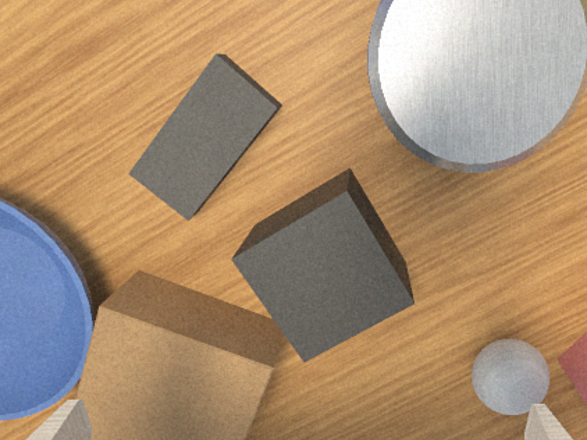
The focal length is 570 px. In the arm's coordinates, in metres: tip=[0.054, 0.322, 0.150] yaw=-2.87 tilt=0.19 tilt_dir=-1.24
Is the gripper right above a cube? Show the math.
Cube: pixel (326, 266)
Spot straight below the gripper: (331, 273)
Offset right in the image ≈ -0.001 m
Offset up in the image ≈ 0.002 m
Image right, in the arm's axes = (cos(yaw), sin(yaw)) = (cos(-2.87), sin(-2.87)) = (-0.963, -0.268)
Image up, in the arm's axes = (-sin(yaw), cos(yaw)) = (0.268, -0.963)
Move = offset right × image right + offset up × image up = -0.001 × (-0.963, -0.268) + 0.002 × (0.268, -0.963) = (0.001, -0.002) m
Goal = tip + move = (0.054, 0.322) + (0.001, -0.002) = (0.055, 0.320) m
Length of the move = √(0.001² + (-0.002)²) = 0.002 m
Lined up (within 0.02 m)? 0.002 < 0.02, so yes
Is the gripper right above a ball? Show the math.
Ball: pixel (511, 376)
Spot straight below the gripper: (331, 273)
Offset right in the image ≈ 0.081 m
Offset up in the image ≈ -0.056 m
Image right, in the arm's axes = (cos(yaw), sin(yaw)) = (cos(-2.87), sin(-2.87)) = (-0.963, -0.268)
Image up, in the arm's axes = (-sin(yaw), cos(yaw)) = (0.268, -0.963)
Move = offset right × image right + offset up × image up = 0.081 × (-0.963, -0.268) + (-0.056) × (0.268, -0.963) = (-0.093, 0.032) m
Goal = tip + move = (0.054, 0.322) + (-0.093, 0.032) = (-0.039, 0.354) m
Length of the move = √((-0.093)² + 0.032²) = 0.098 m
Lined up (within 0.02 m)? 0.098 ≥ 0.02, so no
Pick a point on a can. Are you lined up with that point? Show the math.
Can: pixel (480, 57)
Spot straight below the gripper: (331, 273)
Offset right in the image ≈ 0.055 m
Offset up in the image ≈ 0.078 m
Image right, in the arm's axes = (cos(yaw), sin(yaw)) = (cos(-2.87), sin(-2.87)) = (-0.963, -0.268)
Image up, in the arm's axes = (-sin(yaw), cos(yaw)) = (0.268, -0.963)
Move = offset right × image right + offset up × image up = 0.055 × (-0.963, -0.268) + 0.078 × (0.268, -0.963) = (-0.032, -0.090) m
Goal = tip + move = (0.054, 0.322) + (-0.032, -0.090) = (0.022, 0.232) m
Length of the move = √((-0.032)² + (-0.090)²) = 0.096 m
Lined up (within 0.02 m)? 0.096 ≥ 0.02, so no
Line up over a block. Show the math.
Block: pixel (205, 137)
Spot straight below the gripper: (331, 273)
Offset right in the image ≈ -0.055 m
Offset up in the image ≈ 0.046 m
Image right, in the arm's axes = (cos(yaw), sin(yaw)) = (cos(-2.87), sin(-2.87)) = (-0.963, -0.268)
Image up, in the arm's axes = (-sin(yaw), cos(yaw)) = (0.268, -0.963)
Move = offset right × image right + offset up × image up = -0.055 × (-0.963, -0.268) + 0.046 × (0.268, -0.963) = (0.065, -0.030) m
Goal = tip + move = (0.054, 0.322) + (0.065, -0.030) = (0.119, 0.292) m
Length of the move = √(0.065² + (-0.030)²) = 0.072 m
Lined up before the move (within 0.02 m)? 0.072 ≥ 0.02, so no
